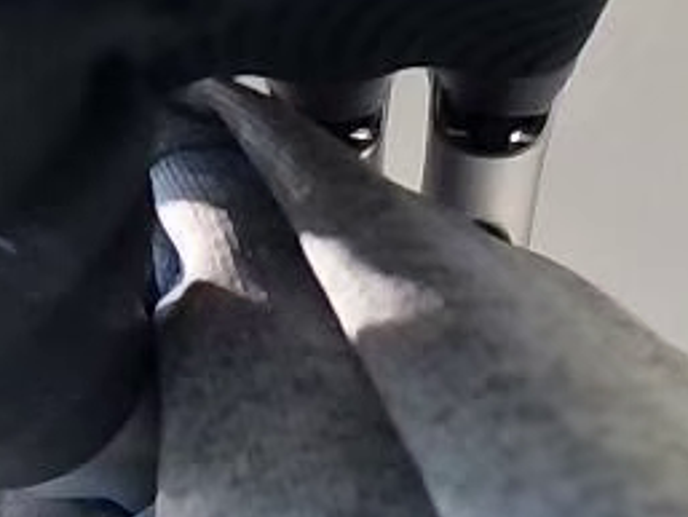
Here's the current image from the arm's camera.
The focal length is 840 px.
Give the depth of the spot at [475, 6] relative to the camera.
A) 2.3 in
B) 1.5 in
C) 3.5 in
C) 3.5 in
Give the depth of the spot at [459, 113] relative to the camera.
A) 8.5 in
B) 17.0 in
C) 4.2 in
C) 4.2 in
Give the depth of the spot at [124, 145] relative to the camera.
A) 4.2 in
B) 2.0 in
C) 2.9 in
C) 2.9 in
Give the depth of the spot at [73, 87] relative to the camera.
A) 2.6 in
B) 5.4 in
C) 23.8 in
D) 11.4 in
A) 2.6 in
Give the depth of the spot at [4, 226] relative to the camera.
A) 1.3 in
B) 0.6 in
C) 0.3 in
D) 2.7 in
D) 2.7 in
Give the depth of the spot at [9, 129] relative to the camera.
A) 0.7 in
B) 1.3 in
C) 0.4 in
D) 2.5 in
D) 2.5 in
